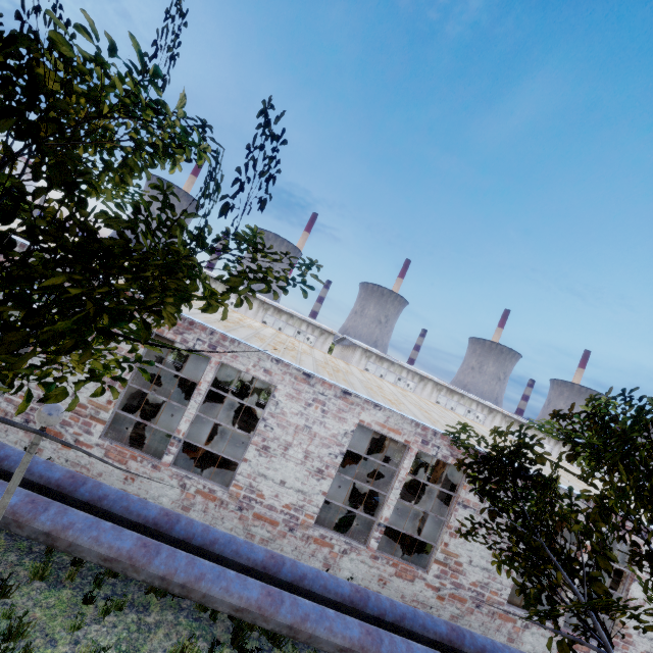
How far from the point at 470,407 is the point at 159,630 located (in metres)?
32.6

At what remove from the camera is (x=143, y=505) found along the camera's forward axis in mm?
6711

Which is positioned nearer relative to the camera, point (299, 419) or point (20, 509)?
point (20, 509)

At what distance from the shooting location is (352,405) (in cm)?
942

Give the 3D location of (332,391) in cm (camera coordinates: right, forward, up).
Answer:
(16, 938, -186)

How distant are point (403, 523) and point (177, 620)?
11625 millimetres

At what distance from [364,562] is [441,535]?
2.40m

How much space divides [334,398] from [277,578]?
427 centimetres

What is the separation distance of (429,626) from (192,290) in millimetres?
9039

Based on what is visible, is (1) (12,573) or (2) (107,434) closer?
(1) (12,573)

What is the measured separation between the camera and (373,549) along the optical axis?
9312 mm

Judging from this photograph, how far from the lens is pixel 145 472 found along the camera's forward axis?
8742 mm

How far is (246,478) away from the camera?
355 inches

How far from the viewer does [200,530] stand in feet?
22.3

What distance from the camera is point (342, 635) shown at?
5.91m

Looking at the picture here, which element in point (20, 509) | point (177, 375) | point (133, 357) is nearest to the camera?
point (20, 509)

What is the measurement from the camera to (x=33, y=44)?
180 centimetres

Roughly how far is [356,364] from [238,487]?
23.7m

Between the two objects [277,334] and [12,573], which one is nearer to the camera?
[12,573]

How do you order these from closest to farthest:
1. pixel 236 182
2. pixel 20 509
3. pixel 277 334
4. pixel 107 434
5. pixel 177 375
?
pixel 236 182
pixel 20 509
pixel 107 434
pixel 277 334
pixel 177 375

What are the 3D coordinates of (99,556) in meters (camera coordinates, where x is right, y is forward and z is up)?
(-3.81, 5.48, -3.86)

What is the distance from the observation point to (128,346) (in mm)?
8836

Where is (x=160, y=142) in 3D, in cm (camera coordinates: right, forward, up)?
(-186, 366, 206)
